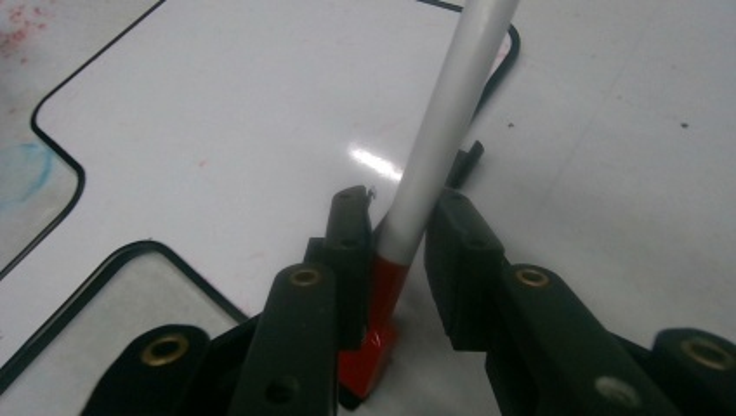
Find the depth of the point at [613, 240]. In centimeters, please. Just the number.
11.5
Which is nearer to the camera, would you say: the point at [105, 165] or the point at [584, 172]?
point at [584, 172]
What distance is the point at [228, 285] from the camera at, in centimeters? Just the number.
13.1
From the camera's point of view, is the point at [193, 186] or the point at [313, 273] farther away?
point at [193, 186]
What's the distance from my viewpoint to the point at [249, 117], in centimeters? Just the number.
16.6
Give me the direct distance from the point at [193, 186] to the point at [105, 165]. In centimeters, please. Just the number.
5.2
